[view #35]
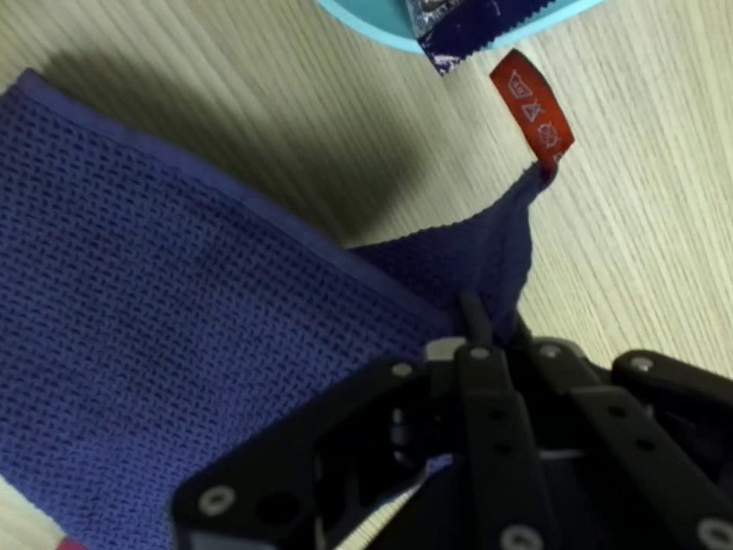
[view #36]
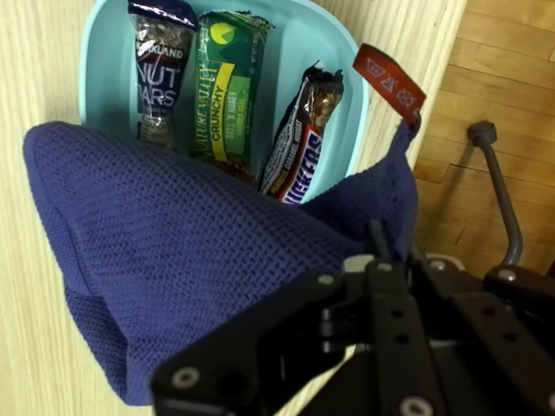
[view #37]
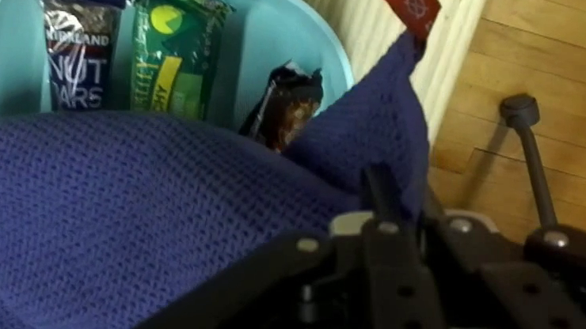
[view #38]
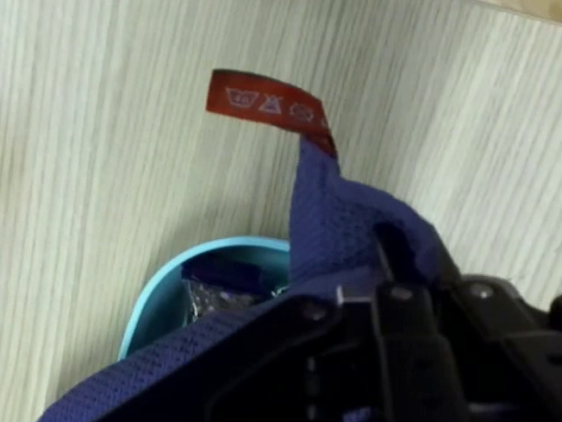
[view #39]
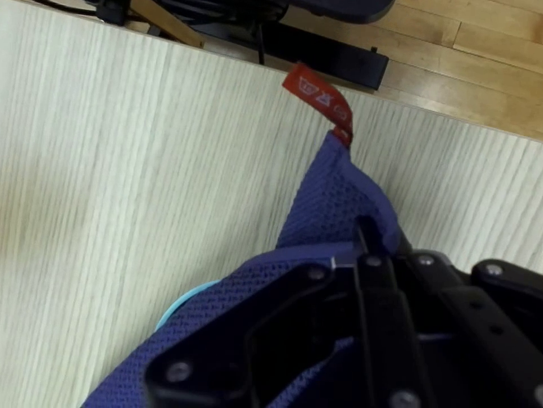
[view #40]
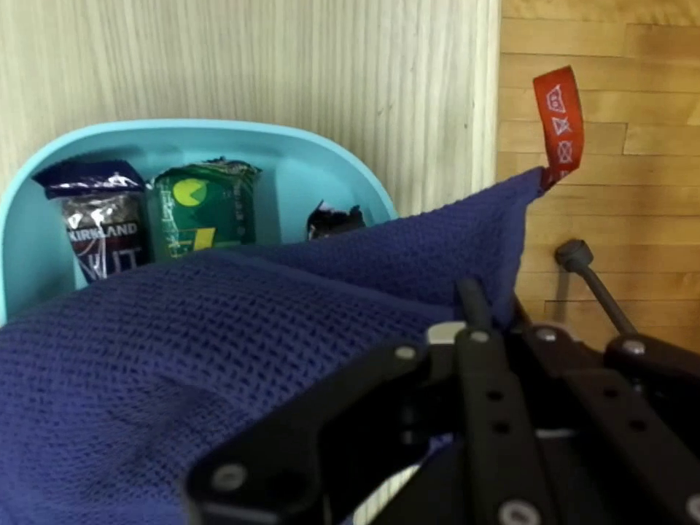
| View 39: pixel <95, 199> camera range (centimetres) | 29.9 |
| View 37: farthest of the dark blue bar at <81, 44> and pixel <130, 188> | dark blue bar at <81, 44> |
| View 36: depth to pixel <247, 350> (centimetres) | 9.2 |
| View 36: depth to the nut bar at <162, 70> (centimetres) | 26.8 |
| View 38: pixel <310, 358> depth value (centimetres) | 11.4 |
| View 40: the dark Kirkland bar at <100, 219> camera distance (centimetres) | 24.4 |
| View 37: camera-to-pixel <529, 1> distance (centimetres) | 97.8 |
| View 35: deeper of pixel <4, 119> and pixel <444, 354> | pixel <4, 119> |
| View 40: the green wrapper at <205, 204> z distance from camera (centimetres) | 24.5 |
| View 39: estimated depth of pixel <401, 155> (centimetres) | 25.2 |
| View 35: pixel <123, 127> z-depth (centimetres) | 20.1 |
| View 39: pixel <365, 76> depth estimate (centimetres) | 89.8 |
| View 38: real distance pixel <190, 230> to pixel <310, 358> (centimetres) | 22.1 |
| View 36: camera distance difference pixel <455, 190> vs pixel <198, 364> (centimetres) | 101.6 |
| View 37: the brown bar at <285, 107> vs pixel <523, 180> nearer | brown bar at <285, 107> |
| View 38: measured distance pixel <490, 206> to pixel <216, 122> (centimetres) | 14.0 |
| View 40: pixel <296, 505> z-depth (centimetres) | 8.0 |
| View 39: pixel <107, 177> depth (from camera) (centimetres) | 29.5 |
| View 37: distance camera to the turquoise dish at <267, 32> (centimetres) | 29.8 |
